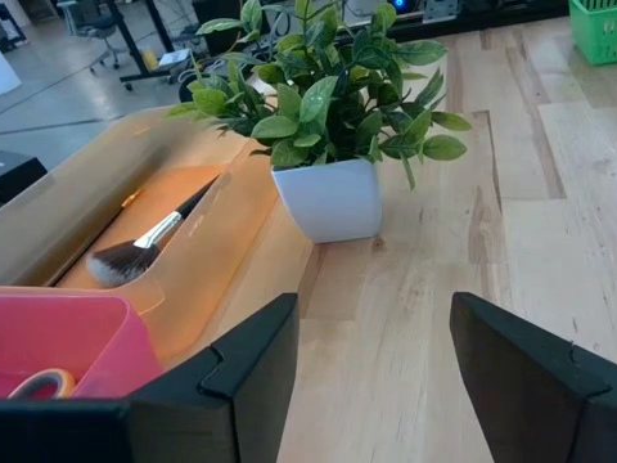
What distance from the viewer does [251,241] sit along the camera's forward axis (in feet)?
1.08

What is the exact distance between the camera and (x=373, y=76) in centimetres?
24.9

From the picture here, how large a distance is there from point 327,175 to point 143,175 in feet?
0.93

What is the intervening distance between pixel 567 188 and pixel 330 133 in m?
0.17

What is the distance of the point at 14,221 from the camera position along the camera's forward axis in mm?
346

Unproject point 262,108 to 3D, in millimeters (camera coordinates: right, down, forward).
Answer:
(-26, -70, 242)

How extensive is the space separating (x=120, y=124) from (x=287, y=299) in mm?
406

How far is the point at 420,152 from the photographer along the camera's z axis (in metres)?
0.23

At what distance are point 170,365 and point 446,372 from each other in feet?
0.53

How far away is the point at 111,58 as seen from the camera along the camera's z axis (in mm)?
4591

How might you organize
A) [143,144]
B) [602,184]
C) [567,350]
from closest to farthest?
1. [567,350]
2. [602,184]
3. [143,144]

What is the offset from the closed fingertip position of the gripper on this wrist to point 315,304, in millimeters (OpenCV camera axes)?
(-13, 25, 152)

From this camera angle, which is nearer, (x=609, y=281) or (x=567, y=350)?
(x=567, y=350)

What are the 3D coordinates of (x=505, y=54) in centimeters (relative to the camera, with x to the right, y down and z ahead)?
(24.5, -22.0, 49.9)

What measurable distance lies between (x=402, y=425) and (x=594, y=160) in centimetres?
24.9

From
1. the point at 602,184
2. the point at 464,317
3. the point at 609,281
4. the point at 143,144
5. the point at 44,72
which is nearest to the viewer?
the point at 464,317

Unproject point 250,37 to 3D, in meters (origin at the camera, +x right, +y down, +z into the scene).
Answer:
(-0.034, -0.114, 0.248)

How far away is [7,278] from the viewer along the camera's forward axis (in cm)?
33.8

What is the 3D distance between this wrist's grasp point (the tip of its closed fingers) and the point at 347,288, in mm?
156

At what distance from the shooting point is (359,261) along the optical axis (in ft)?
0.92

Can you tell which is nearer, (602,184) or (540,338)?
(540,338)

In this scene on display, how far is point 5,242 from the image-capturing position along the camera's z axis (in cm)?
33.7

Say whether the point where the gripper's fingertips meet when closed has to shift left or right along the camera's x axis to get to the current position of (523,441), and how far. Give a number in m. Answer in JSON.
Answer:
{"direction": "right", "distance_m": 0.020}

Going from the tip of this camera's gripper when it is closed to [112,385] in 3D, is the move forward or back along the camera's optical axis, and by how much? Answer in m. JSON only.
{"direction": "forward", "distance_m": 0.091}

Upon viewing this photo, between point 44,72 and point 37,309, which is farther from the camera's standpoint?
point 44,72

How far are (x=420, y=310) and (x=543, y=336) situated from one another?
0.16m

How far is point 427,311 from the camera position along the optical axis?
232 millimetres
